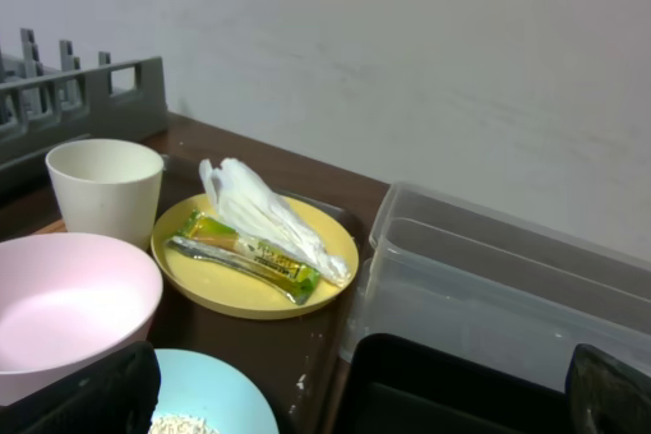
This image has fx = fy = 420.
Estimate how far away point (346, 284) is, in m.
0.37
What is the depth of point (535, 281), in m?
0.41
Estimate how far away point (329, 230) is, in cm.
44.0
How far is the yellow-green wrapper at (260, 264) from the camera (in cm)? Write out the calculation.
True span ≈ 13.6 cm
Edge pixels: (182, 228), (314, 289)
Span in pixels = √((314 − 182)² + (289 − 228)²) = 145 px
Distance from the camera = focal length × true span / span in pixels = 420 × 13.6 / 145 = 39.4 cm
